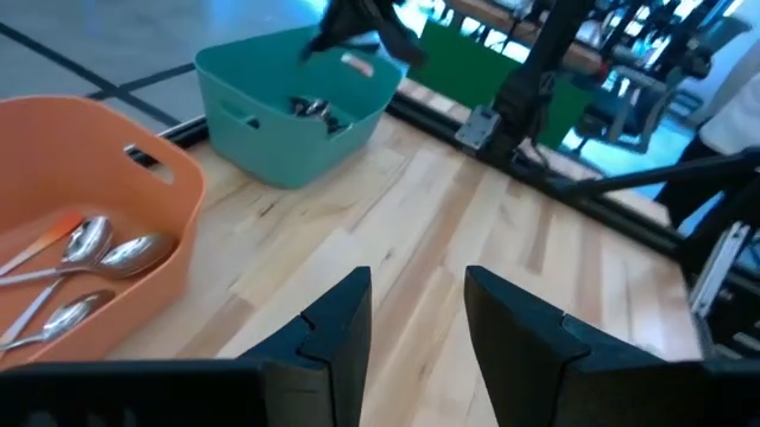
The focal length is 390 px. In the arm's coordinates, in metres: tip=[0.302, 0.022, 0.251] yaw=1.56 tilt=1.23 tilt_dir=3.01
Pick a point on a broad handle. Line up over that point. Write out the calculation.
Broad handle: at (17, 279)
Spot straight below the gripper: below the image
Gap right in the image ≈ -0.247 m
Gap up in the image ≈ 0.134 m
Image right, in the arm's axes = (cos(yaw), sin(yaw)) = (cos(1.56), sin(1.56)) = (0.011, 1.000)
Image up, in the arm's axes = (-sin(yaw), cos(yaw)) = (-1.000, 0.011)
Move = gap right × image right + gap up × image up = -0.247 × (0.011, 1.000) + 0.134 × (-1.000, 0.011) = (-0.137, -0.246) m
Goal = tip + move = (0.302, 0.022) + (-0.137, -0.246) = (0.165, -0.224) m
Length of the move = √((-0.137)² + (-0.246)²) = 0.282 m
Lined up already (within 0.02 m)? 0.282 ≥ 0.02, so no
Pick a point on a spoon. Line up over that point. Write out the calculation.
Spoon: at (69, 314)
Spot straight below the gripper: below the image
Gap right in the image ≈ -0.193 m
Gap up in the image ≈ 0.108 m
Image right, in the arm's axes = (cos(yaw), sin(yaw)) = (cos(1.56), sin(1.56)) = (0.011, 1.000)
Image up, in the arm's axes = (-sin(yaw), cos(yaw)) = (-1.000, 0.011)
Move = gap right × image right + gap up × image up = -0.193 × (0.011, 1.000) + 0.108 × (-1.000, 0.011) = (-0.110, -0.192) m
Goal = tip + move = (0.302, 0.022) + (-0.110, -0.192) = (0.192, -0.170) m
Length of the move = √((-0.110)² + (-0.192)²) = 0.221 m
Lined up already (within 0.02 m)? 0.221 ≥ 0.02, so no
